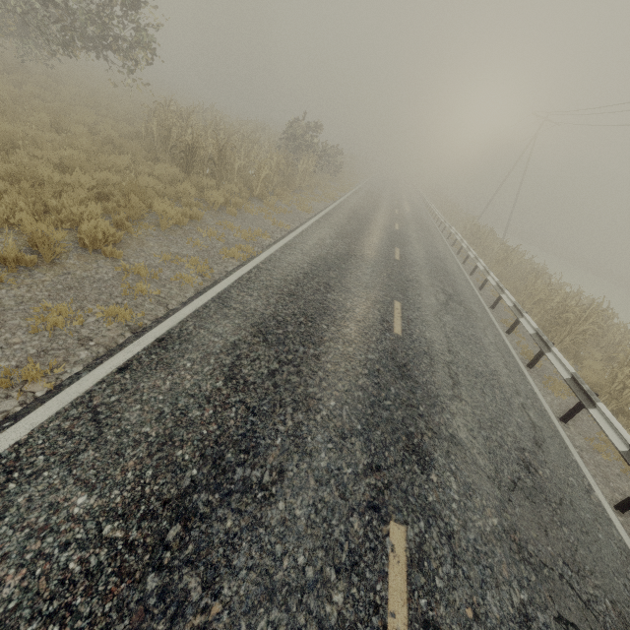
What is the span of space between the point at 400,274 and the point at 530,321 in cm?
394

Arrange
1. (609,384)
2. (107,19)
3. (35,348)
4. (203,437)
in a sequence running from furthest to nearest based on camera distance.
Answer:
1. (107,19)
2. (609,384)
3. (35,348)
4. (203,437)

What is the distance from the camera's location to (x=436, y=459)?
4211mm

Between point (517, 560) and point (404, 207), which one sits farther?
point (404, 207)

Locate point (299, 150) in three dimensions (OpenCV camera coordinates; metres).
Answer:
(-0.97, -10.47, 20.00)

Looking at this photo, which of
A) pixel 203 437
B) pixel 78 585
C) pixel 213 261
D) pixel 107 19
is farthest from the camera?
pixel 107 19

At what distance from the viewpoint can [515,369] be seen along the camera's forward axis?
782cm

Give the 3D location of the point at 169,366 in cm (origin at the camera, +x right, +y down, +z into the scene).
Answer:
(-183, 65, 396)

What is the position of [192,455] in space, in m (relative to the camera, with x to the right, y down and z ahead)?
(-1.21, 1.39, 3.12)

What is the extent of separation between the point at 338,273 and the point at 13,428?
6995 mm

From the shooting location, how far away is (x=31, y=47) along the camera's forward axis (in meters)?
14.4

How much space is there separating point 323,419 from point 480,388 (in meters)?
3.89

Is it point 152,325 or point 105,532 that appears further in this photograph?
point 152,325

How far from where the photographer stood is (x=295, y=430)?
3768mm

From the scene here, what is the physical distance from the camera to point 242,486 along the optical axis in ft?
9.90

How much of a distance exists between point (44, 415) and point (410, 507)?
383cm

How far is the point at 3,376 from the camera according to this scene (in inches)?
130

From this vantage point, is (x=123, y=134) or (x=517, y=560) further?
(x=123, y=134)

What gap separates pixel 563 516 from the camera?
169 inches

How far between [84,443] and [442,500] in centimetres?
384

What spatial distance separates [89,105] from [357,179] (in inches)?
1010

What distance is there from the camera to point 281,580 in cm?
252
